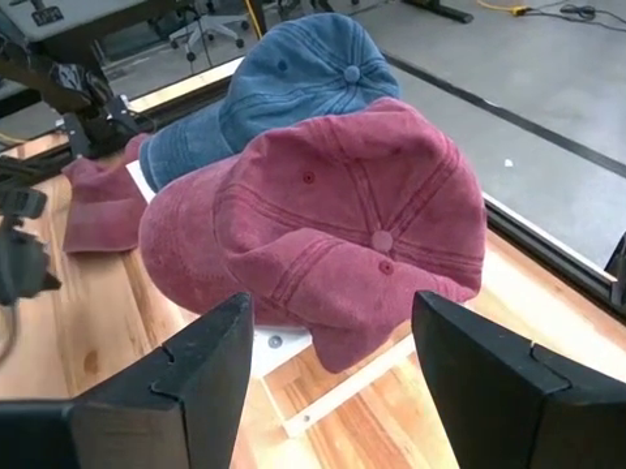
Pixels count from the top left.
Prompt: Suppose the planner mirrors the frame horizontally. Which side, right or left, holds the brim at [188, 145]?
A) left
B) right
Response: B) right

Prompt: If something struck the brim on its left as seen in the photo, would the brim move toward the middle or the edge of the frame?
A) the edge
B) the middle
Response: B) the middle

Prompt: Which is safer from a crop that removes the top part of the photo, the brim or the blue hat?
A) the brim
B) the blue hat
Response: A) the brim

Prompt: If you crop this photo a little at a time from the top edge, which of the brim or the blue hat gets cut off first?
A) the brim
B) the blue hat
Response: B) the blue hat

